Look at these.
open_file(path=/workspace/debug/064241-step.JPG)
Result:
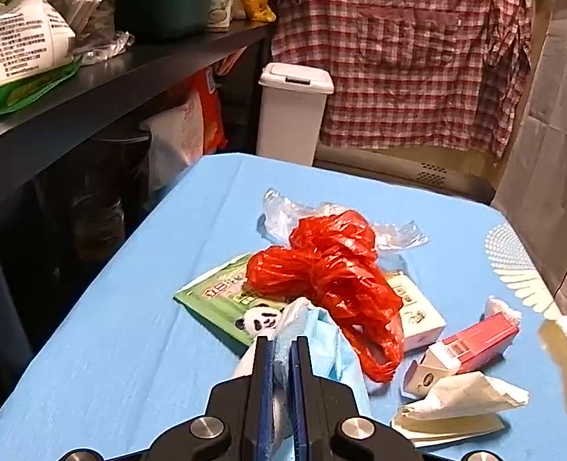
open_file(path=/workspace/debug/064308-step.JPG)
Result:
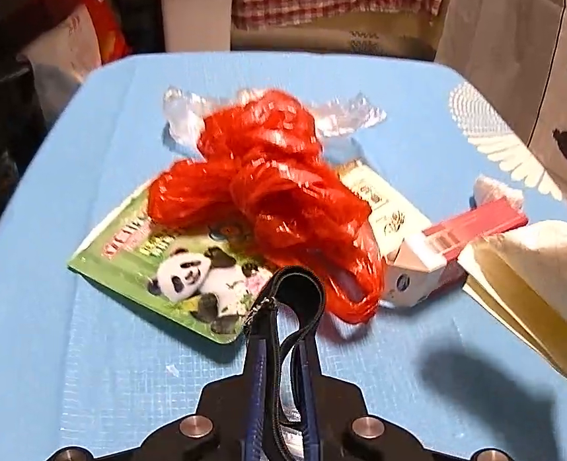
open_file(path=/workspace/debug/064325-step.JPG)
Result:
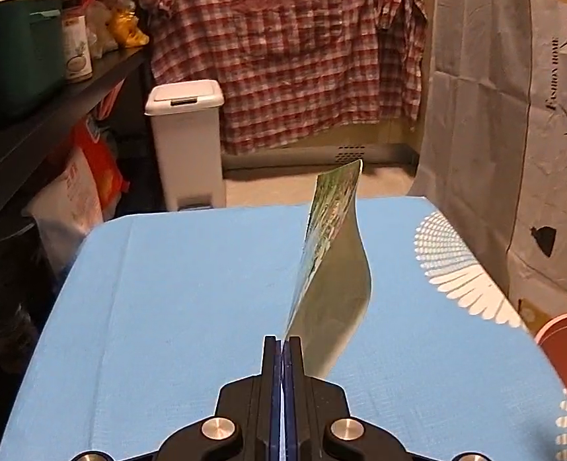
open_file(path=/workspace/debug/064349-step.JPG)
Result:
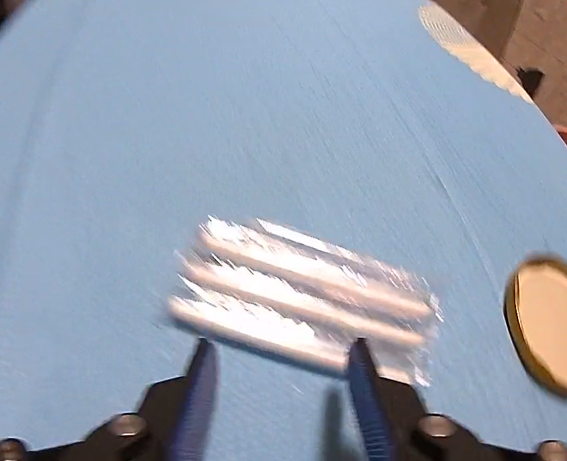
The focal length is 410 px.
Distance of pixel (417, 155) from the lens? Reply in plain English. It's about 8.9 inches away.
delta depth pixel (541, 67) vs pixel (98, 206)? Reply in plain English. I'd say 16.2 inches.
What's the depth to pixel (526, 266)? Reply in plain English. 7.2 inches or so.
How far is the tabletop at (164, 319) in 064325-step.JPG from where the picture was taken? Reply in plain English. Close to 14.4 inches.
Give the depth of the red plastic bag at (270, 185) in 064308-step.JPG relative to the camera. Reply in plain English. Roughly 7.6 inches from the viewpoint.
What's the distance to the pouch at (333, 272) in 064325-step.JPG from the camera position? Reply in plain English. Roughly 5.4 inches.
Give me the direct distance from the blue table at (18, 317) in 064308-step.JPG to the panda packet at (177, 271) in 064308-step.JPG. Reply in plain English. Straight line: 4.1 inches.
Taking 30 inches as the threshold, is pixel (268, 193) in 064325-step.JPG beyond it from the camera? yes
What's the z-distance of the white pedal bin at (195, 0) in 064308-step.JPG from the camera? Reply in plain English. Estimated at 32.6 inches.
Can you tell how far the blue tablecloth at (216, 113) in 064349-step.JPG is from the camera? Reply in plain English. The depth is 8.4 inches.
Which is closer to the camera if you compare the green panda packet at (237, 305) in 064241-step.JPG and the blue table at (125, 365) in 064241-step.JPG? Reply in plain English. The blue table is nearer the lens.
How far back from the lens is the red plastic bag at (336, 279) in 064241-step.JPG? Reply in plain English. 11.2 inches or so.
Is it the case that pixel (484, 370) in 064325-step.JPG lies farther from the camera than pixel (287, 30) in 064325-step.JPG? no
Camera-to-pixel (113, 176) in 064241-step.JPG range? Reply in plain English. It's roughly 22.3 inches from the lens.
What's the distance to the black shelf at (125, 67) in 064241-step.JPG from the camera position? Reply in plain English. Roughly 14.2 inches from the viewpoint.
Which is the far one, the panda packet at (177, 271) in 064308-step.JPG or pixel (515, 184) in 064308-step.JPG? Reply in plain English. Pixel (515, 184) in 064308-step.JPG lies farther out.
